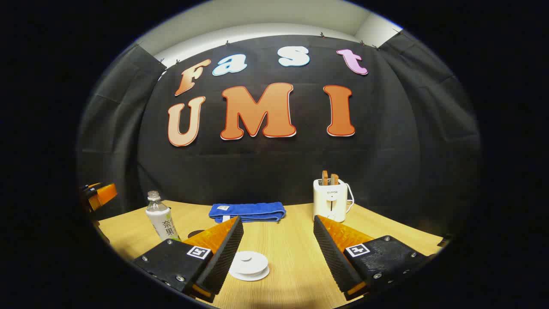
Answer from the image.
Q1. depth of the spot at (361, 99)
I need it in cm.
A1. 63.8 cm

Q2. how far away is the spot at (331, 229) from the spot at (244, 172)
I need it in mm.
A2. 627 mm

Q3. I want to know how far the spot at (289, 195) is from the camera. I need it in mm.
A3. 712 mm

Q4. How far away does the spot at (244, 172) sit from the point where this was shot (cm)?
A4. 69.6 cm

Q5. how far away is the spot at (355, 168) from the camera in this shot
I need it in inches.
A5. 27.0 in

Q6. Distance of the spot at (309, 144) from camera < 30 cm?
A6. Nope

